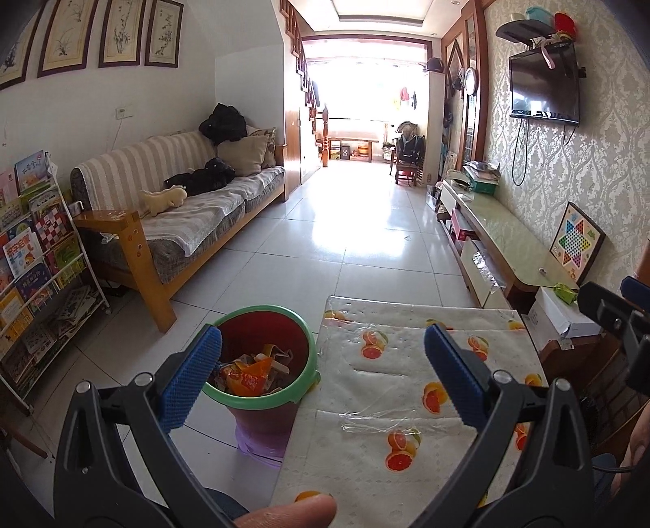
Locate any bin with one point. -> 263,357
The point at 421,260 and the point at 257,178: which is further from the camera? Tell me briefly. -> The point at 257,178 sits farther back.
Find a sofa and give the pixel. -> 182,211
